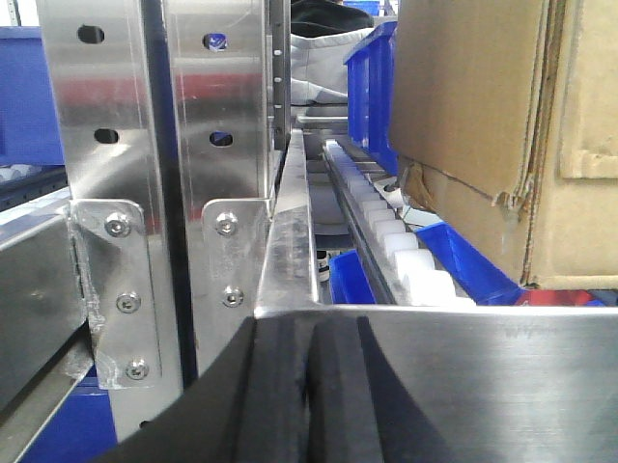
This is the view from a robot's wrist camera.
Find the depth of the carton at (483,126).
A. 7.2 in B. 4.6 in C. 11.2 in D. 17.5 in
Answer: C.
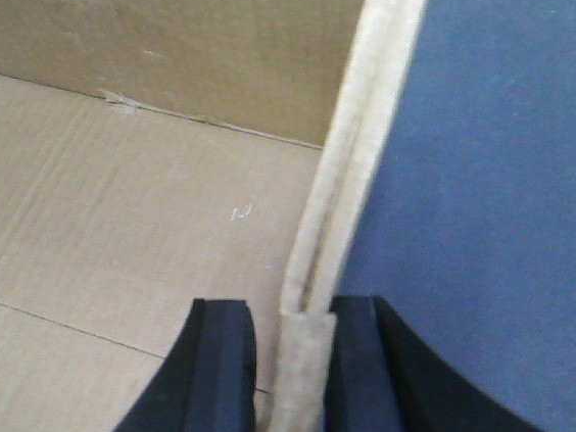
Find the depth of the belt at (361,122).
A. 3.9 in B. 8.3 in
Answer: A.
